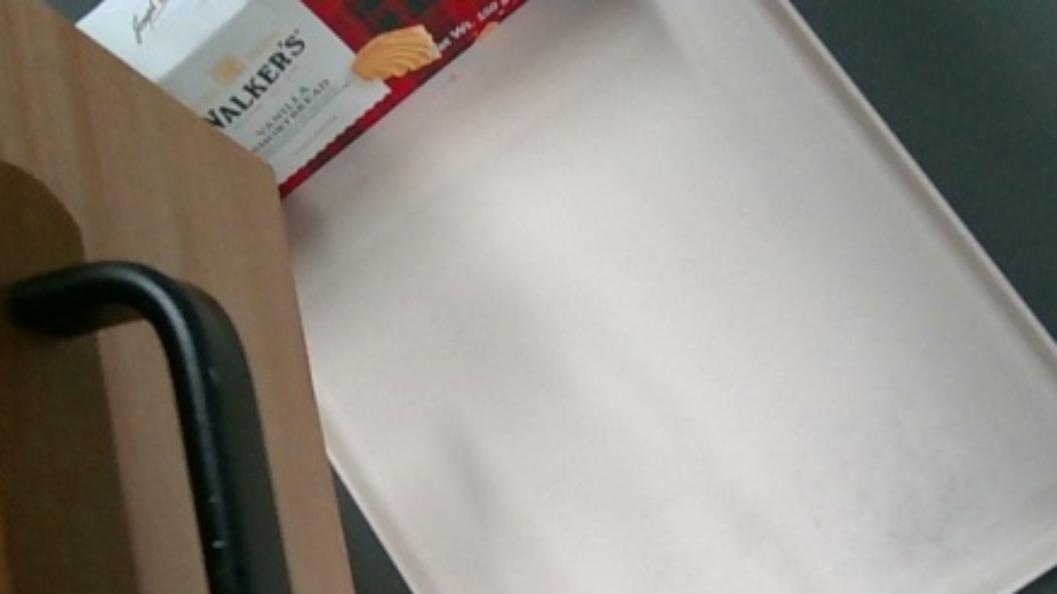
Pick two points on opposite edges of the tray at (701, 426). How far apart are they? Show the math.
True size ≈ 27.3 cm
Edge pixels: (386, 546), (904, 150)
Size in the image = sqrt((904 - 386)^2 + (546 - 150)^2) = 652 px
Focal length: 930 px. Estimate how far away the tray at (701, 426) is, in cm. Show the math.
Depth = focal length * true size / size in the image = 930 * 27.3 / 652 = 38.9 cm
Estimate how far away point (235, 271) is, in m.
0.223
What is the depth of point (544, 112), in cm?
40.5
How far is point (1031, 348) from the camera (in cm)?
36.5
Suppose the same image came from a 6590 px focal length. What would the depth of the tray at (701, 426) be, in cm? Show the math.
Depth = focal length * true size / size in the image = 6590 * 27.3 / 652 = 275.9 cm
